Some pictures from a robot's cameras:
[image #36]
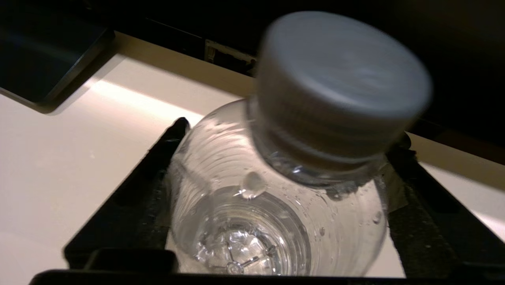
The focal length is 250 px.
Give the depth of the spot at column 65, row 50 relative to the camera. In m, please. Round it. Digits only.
0.23
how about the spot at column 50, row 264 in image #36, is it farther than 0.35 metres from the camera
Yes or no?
No.
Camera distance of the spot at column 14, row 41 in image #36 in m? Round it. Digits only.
0.23
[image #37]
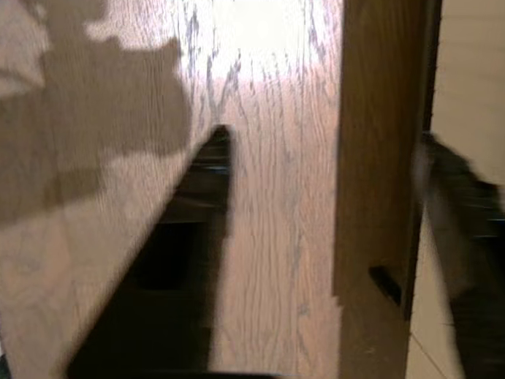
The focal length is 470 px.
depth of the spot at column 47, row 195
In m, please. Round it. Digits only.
0.51
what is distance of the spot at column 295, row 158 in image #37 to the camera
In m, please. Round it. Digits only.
0.57
